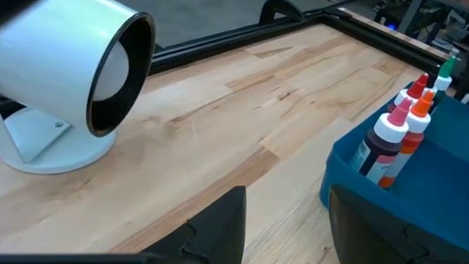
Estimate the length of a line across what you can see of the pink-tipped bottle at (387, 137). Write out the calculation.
Actual span ≈ 3.0 cm
Edges: (372, 128), (401, 146)
Span in pixels = √((401 − 372)² + (146 − 128)²) = 34 px
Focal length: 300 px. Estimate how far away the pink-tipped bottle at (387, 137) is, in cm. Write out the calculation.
Distance from the camera = focal length × actual span ÷ span in pixels = 300 × 3.0 ÷ 34 = 26.5 cm
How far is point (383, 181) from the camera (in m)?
0.328
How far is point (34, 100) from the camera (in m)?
0.211
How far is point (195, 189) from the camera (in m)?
0.292
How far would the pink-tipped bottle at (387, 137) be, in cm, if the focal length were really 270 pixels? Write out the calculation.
Distance from the camera = focal length × actual span ÷ span in pixels = 270 × 3.0 ÷ 34 = 23.8 cm
